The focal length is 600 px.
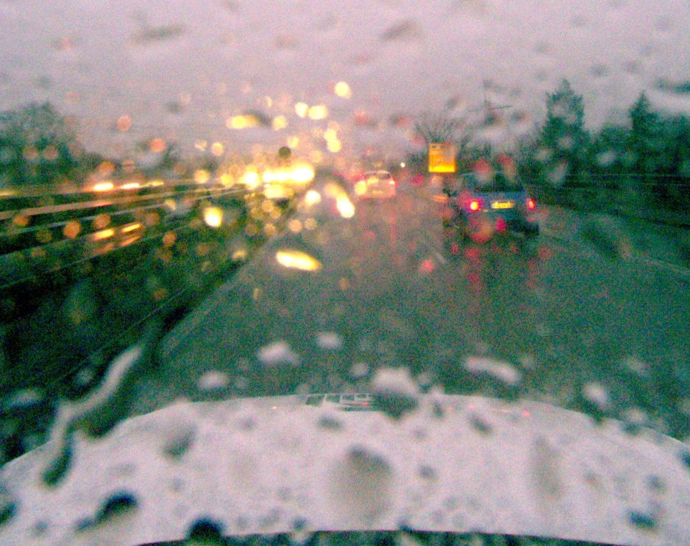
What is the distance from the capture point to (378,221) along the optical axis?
85.9 feet

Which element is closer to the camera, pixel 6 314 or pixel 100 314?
pixel 6 314

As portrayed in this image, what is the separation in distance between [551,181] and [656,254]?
2350 millimetres

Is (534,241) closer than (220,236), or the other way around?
(534,241)

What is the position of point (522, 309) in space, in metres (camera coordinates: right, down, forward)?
(3.37, 0.65, 11.76)

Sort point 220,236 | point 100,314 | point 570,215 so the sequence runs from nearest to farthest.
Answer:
1. point 100,314
2. point 570,215
3. point 220,236

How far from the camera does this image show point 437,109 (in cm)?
6827

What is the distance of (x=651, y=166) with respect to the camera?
23.9m

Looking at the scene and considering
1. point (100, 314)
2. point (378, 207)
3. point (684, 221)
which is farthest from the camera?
point (378, 207)

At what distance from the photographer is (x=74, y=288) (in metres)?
5.56

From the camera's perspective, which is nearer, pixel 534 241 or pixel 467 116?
pixel 534 241

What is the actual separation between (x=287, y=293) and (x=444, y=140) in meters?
64.7

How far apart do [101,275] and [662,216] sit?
617 inches

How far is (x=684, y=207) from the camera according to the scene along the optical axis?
15977 millimetres

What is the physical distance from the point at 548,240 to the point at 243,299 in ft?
22.4

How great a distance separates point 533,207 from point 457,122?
197 ft

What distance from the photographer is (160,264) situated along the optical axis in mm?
8975

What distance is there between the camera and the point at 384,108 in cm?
6886

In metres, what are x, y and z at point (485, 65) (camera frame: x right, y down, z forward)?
(16.11, -23.42, 65.93)

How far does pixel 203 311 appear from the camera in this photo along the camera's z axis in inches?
258

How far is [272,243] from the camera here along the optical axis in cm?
1241

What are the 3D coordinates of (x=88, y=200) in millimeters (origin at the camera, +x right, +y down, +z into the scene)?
(-4084, -1141, 9479)

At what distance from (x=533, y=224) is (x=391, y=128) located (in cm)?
5992
